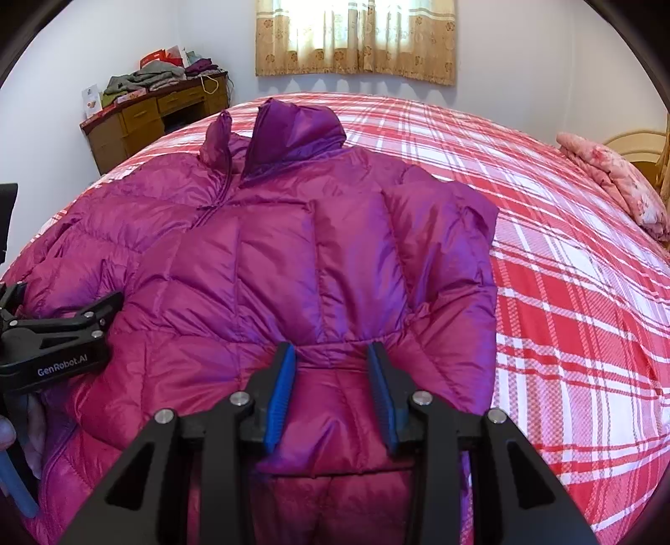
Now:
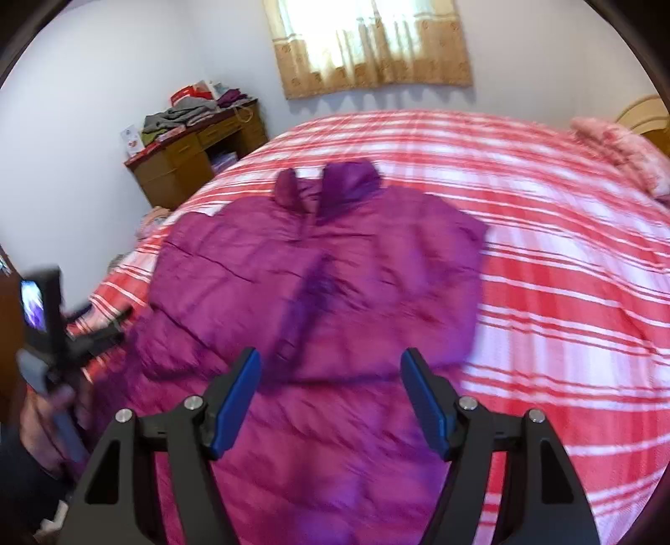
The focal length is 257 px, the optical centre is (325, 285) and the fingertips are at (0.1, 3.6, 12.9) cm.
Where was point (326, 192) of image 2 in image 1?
[259, 138]
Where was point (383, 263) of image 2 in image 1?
[321, 247]
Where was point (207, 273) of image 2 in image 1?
[89, 251]
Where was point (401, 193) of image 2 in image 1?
[368, 156]
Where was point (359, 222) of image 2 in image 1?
[301, 185]
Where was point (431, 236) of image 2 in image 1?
[410, 212]
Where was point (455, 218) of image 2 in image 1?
[452, 190]
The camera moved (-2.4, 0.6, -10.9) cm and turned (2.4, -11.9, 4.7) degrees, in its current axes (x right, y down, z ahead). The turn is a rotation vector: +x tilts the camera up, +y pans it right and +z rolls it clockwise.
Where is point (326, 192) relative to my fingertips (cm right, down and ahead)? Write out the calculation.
Same point in image 1: (259, 138)
Lens distortion: too large to triangulate
Depth by eye ≈ 32.7 cm
Right of the camera ≈ 0.1 cm
Down from the camera ≈ -12.4 cm
From the fingertips = (right, down, depth) - fingertips = (0.1, -12.4, 32.7) - (0.1, 3.6, 12.9) = (0.0, -16.0, 19.8) cm
If I closed now, would that point be between the fingertips? no
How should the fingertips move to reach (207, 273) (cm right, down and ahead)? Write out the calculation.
Same point in image 1: (89, 251)
Lens distortion: too large to triangulate
Depth by eye ≈ 26.3 cm
Right of the camera ≈ -13.0 cm
Down from the camera ≈ -1.3 cm
From the fingertips = (right, down, depth) - fingertips = (-13.0, -1.3, 26.3) - (0.1, 3.6, 12.9) = (-13.1, -4.9, 13.4) cm
If I closed now, would that point be between the fingertips? no
